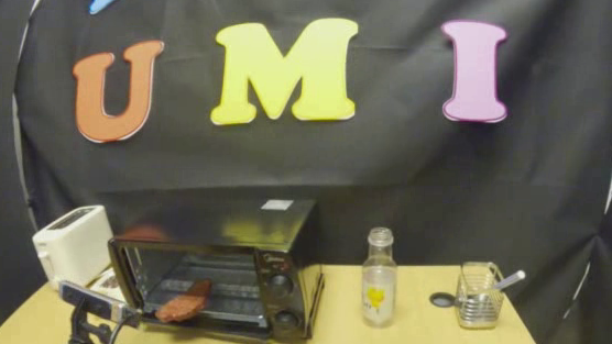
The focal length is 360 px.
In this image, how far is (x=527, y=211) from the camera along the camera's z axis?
753mm

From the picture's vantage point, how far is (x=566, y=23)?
2.131ft

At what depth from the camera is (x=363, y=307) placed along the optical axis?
1.739ft

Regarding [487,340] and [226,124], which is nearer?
[487,340]

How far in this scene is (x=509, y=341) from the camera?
1.420ft

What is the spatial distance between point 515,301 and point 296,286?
0.713 m

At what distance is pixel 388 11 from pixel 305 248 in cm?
62.8

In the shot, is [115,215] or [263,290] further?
[115,215]

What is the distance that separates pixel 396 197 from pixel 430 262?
0.701ft

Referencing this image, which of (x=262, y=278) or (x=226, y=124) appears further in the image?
(x=226, y=124)

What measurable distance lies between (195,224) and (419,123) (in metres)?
0.531

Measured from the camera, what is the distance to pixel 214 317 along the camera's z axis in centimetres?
55.3

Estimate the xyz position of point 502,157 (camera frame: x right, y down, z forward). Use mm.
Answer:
(456, -55, 746)

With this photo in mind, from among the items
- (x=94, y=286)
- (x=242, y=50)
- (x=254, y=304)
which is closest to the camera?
(x=254, y=304)

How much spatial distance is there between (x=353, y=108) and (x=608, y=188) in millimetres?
717

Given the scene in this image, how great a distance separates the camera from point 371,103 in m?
0.783

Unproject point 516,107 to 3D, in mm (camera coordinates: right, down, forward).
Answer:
(478, -198, 719)

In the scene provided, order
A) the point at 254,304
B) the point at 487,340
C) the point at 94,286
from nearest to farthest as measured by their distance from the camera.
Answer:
the point at 487,340, the point at 254,304, the point at 94,286

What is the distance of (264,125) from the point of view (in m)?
0.830

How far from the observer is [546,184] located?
732 millimetres

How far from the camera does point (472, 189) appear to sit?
0.772m

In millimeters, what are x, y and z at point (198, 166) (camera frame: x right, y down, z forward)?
(-269, -25, 859)

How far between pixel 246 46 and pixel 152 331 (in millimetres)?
719
